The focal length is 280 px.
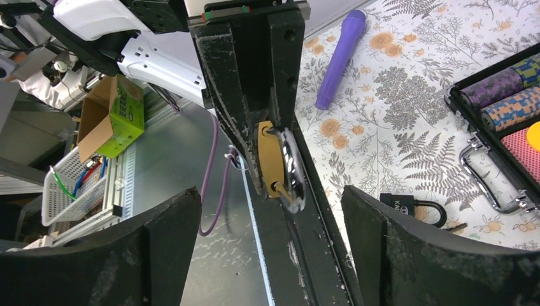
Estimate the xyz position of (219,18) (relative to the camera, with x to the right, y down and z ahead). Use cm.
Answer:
(-3.2, -8.3, 16.5)

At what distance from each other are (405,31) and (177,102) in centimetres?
60.9

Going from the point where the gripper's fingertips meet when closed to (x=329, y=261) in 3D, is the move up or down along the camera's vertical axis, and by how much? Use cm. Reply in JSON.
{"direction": "down", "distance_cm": 14.9}

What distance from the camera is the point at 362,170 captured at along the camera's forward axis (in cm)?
47.7

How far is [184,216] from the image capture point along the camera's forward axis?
0.12m

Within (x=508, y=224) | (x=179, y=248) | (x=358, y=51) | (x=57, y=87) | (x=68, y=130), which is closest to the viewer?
(x=179, y=248)

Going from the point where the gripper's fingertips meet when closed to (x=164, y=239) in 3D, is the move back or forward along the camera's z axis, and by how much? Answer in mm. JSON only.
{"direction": "back", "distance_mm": 51}

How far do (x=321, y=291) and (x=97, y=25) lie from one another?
49.5 cm

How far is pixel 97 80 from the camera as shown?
1.14 meters

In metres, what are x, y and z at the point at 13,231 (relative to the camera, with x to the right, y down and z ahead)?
(-1.946, 0.562, 2.050)

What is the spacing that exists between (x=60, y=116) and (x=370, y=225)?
3.27 meters

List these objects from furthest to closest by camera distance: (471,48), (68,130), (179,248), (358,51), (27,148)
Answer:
1. (68,130)
2. (27,148)
3. (358,51)
4. (471,48)
5. (179,248)

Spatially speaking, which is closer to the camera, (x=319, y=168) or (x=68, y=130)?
(x=319, y=168)

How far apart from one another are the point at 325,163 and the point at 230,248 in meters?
0.24

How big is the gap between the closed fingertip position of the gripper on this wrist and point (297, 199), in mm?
42

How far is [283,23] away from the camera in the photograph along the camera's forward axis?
0.540ft

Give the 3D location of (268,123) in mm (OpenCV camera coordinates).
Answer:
(-3, -24, 199)

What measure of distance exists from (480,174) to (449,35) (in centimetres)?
27.7

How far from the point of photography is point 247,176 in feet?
1.92

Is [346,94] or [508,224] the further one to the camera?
[346,94]

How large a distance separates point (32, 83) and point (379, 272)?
1.64 m

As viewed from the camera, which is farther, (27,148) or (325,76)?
(27,148)

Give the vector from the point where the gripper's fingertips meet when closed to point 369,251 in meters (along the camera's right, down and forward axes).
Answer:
(0.038, 0.018, -0.044)

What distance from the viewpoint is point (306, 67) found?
64.1cm

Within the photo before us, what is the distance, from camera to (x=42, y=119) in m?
2.52

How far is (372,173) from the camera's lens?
0.47 metres

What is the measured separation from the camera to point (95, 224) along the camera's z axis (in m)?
0.73
